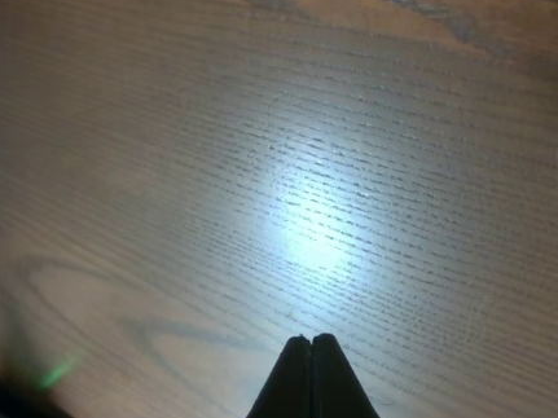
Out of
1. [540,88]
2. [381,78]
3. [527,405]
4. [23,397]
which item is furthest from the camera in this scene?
[23,397]

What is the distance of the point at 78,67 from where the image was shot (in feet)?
0.754

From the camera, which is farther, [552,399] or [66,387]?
[66,387]

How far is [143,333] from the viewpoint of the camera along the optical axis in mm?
296

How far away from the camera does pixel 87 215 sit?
10.76 inches

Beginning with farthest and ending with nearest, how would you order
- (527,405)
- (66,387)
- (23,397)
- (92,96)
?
(23,397) > (66,387) > (92,96) > (527,405)

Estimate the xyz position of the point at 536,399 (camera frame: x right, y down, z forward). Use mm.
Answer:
(119, 88, 184)

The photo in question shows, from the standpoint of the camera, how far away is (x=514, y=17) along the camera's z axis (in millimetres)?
136

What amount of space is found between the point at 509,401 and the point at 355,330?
0.079 m

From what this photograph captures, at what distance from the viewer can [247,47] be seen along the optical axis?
0.183 meters

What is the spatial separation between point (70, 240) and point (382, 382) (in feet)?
0.723

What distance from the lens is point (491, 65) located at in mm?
144

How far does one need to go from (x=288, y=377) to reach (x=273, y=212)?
0.460ft

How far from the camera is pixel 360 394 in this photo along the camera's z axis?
0.216 ft

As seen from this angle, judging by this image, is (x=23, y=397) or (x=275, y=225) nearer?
(x=275, y=225)

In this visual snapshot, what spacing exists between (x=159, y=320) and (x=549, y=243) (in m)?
0.231

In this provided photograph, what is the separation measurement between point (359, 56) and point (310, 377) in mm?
130

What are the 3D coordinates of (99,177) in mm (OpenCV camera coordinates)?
(-106, -18, 255)

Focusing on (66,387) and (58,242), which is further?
(66,387)

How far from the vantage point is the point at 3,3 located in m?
0.236

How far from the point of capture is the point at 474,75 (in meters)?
0.148

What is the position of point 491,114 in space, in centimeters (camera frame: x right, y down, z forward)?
(7.9, -3.5, 15.0)

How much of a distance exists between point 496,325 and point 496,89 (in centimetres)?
10.2
